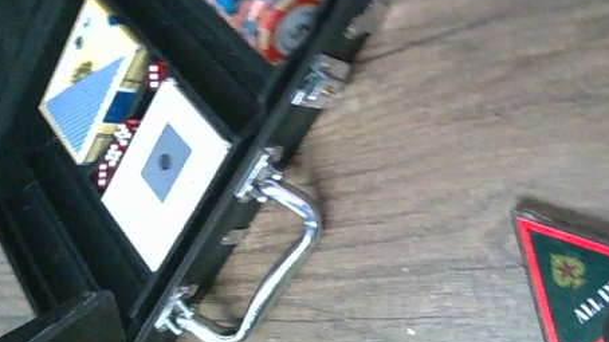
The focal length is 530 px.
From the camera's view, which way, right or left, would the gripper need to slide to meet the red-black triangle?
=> right
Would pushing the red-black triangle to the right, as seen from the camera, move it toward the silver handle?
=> no
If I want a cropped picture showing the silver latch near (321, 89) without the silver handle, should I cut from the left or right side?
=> left
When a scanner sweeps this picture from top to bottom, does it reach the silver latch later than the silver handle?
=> no
